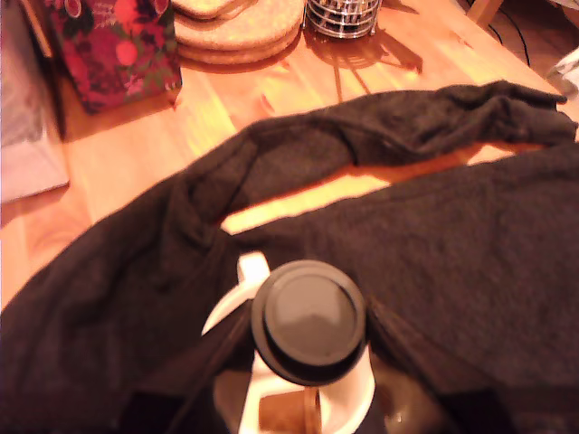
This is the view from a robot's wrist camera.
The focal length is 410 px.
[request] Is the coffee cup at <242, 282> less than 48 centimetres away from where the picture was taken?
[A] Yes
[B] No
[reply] [A]
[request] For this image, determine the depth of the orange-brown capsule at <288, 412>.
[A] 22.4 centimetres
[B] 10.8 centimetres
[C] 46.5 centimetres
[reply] [A]
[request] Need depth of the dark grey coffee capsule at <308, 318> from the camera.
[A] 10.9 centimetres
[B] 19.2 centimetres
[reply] [A]
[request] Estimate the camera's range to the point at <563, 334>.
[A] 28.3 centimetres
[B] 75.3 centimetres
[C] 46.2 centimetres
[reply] [A]
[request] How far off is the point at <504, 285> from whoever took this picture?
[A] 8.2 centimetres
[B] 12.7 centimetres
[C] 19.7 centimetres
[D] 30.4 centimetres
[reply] [D]
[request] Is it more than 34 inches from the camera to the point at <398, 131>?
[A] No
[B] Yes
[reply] [A]
